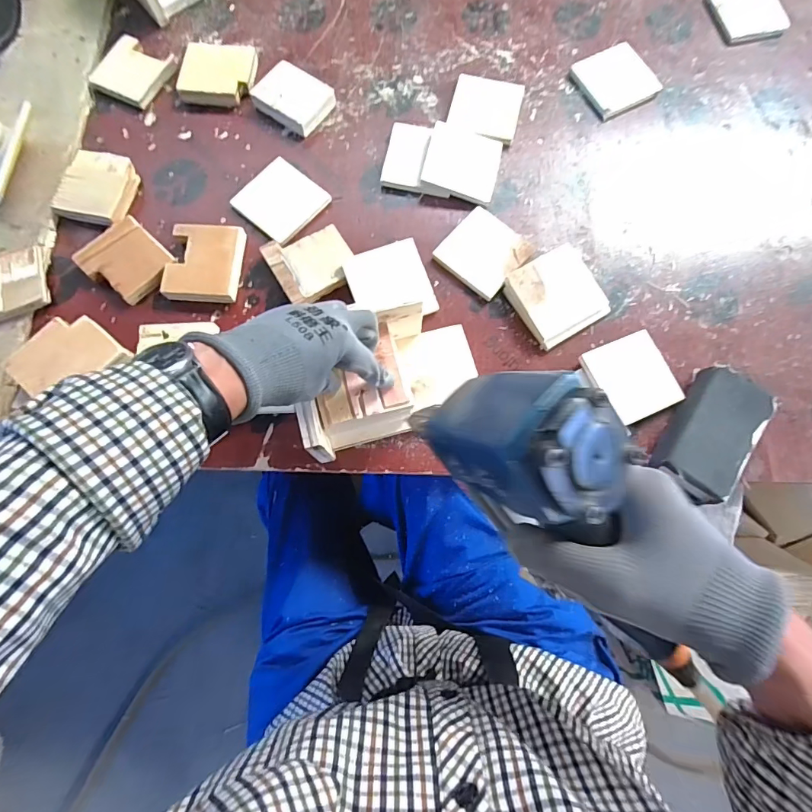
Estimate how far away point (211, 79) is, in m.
0.61
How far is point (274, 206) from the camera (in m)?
0.57
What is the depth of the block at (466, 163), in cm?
57.3
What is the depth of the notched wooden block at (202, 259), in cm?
54.0
